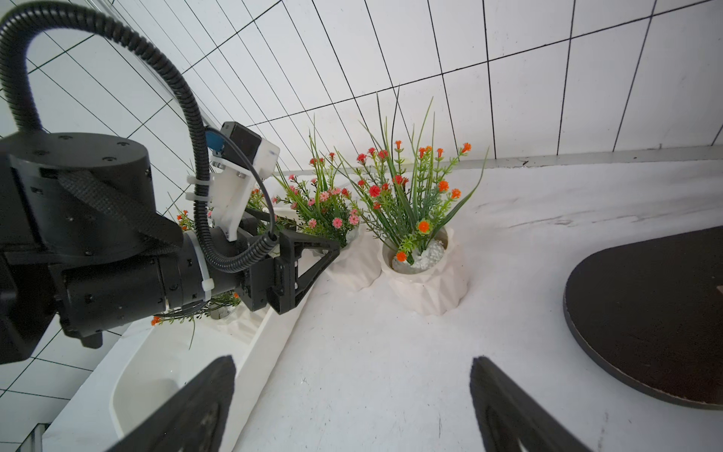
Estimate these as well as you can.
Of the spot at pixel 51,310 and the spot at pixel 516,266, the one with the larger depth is the spot at pixel 516,266.
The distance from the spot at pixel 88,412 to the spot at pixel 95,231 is 0.606 m.
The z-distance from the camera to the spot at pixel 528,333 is 0.245 m.
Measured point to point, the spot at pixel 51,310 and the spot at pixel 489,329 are 0.352 m apart.
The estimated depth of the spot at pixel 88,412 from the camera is 0.494 m.
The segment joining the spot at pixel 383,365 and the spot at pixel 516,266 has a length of 0.184 m.
